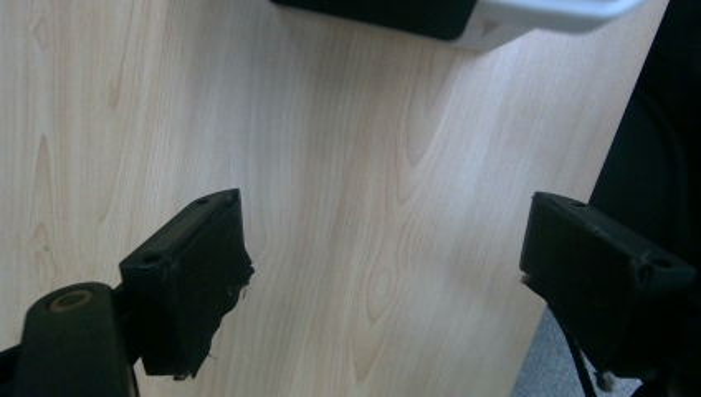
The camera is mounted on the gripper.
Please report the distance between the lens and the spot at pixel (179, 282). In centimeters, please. About 6.7 centimeters
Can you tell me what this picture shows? Two black gripper jaws are open above a light wood-grain surface, with part of a black and white object at the top edge and a grey floor visible at the lower right.
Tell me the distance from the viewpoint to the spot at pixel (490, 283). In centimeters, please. About 26.9 centimeters
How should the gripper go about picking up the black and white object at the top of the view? Move toward it first so more of it comes into view, then close the jaws gently around its sides.
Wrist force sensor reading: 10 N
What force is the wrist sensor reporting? The wrist force sensor is reporting 10 N.
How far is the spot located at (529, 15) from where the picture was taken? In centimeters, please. About 11.5 centimeters
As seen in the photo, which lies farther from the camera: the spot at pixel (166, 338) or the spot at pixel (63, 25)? The spot at pixel (63, 25)
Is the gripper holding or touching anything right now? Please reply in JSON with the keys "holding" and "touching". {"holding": null, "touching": null}
